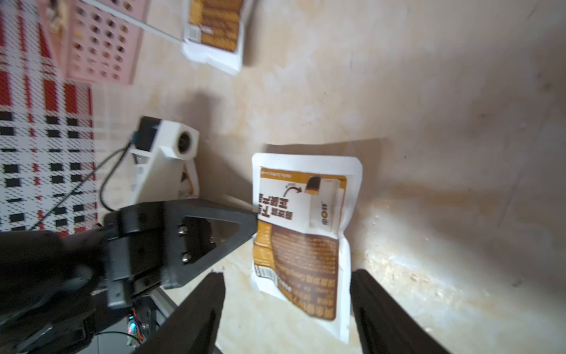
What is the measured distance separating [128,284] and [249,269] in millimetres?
104

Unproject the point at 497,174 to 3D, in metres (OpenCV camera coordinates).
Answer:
(0.109, 0.000, 0.101)

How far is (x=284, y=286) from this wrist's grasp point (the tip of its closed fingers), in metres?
0.066

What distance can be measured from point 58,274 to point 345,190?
241mm

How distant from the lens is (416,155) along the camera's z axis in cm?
12.0

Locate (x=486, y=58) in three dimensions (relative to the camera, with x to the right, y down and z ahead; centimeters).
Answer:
(10.3, -5.5, 10.0)

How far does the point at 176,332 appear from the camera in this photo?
6.1 cm

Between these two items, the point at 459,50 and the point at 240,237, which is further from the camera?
the point at 240,237

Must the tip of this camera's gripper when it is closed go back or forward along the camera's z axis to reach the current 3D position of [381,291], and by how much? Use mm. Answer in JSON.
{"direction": "back", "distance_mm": 18}

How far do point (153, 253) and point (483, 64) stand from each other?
24.3cm

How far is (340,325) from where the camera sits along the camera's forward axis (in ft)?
0.433

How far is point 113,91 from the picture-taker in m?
0.417

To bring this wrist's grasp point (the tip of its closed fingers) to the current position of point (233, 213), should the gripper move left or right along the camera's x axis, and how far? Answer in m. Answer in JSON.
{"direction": "left", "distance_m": 0.045}

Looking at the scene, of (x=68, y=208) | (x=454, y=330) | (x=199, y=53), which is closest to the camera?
(x=454, y=330)

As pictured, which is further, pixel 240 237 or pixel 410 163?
pixel 240 237

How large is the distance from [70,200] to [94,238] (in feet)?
1.831

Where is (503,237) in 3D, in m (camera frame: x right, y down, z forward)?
(0.112, 0.031, 0.102)

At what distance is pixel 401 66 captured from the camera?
12.1cm

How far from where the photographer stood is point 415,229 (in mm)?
124

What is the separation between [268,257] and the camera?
0.163 metres

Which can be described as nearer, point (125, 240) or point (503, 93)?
point (503, 93)

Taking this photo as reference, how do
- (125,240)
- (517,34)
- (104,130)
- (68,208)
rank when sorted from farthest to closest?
(68,208), (104,130), (125,240), (517,34)

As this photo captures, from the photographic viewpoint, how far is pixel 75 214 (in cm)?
55.6

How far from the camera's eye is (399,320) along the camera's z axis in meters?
0.064

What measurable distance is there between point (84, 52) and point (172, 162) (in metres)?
0.252

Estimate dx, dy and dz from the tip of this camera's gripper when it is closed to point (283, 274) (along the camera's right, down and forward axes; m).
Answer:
(-0.002, 0.021, 0.058)

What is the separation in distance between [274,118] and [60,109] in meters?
0.664
